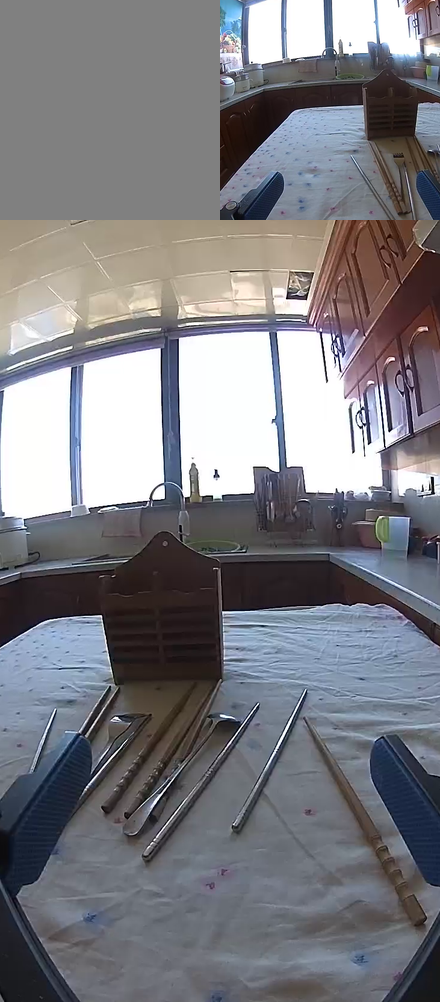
the wooden utensil holder seen at x=390, y=113 camera range - 0.40 meters
point-to-point distance the fork seen at x=399, y=163–the point at x=431, y=85 - 1.04 meters
the fork seen at x=399, y=163 camera depth - 0.29 meters
the point at x=297, y=35 depth (from camera) - 2.12 meters
depth to the flowered tablecloth seen at x=315, y=152 - 0.38 meters
camera distance the point at x=329, y=55 minus the point at x=431, y=85 - 0.94 meters
the flowered tablecloth seen at x=315, y=152 ↔ the wooden utensil holder seen at x=390, y=113 distance - 0.21 meters
